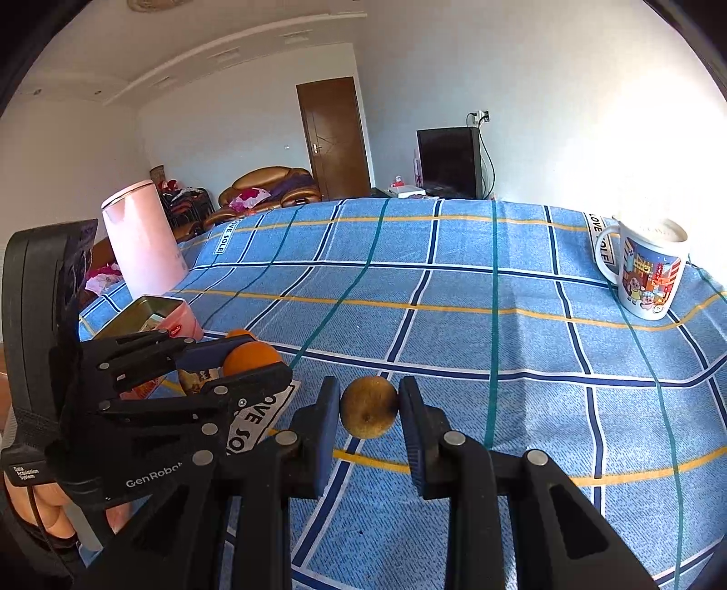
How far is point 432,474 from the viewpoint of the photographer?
6.6 centimetres

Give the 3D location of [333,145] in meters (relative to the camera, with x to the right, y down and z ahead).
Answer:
(-0.516, -2.612, 3.784)

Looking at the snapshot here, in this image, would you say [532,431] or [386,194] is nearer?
[532,431]

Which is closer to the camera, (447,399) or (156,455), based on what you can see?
(156,455)

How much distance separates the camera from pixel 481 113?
4.045 ft

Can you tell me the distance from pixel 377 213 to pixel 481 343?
0.25 metres

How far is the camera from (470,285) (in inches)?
11.10

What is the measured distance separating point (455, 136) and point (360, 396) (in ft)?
5.59

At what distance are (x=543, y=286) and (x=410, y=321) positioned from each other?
16.0 cm

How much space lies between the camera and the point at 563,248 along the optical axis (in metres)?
0.27

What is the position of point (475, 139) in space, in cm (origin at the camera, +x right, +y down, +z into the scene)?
(58.1, -92.4, 119.5)

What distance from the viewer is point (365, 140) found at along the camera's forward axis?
384.5cm

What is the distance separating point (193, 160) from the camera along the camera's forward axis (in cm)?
322.4

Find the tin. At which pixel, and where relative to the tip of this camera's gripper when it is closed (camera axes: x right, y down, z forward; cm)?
(155, 313), offset (-31.4, -3.5, 19.7)

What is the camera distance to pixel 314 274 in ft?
1.16

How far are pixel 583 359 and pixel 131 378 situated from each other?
31.1 cm

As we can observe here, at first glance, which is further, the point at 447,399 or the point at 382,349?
the point at 382,349

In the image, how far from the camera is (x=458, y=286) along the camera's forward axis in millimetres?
283
